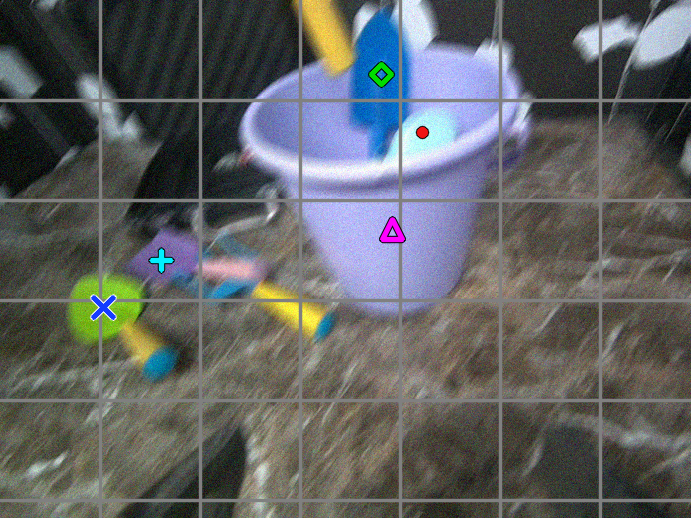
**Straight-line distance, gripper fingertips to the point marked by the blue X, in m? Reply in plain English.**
Around 0.426 m, I'd say.

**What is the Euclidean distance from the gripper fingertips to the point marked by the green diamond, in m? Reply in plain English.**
roughly 0.312 m

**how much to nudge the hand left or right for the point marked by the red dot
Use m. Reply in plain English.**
0.030 m to the right to line up with the point marked by the red dot.

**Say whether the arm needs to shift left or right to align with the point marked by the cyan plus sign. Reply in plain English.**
The answer is left.

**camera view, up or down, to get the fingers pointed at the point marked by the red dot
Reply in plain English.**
Up, in the image.

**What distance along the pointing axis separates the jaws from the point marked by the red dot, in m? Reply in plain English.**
It's 0.268 m.

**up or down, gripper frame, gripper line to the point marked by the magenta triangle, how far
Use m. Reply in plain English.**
Should be 0.012 m up.

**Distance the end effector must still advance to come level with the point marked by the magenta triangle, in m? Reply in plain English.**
That'd be 0.139 m.

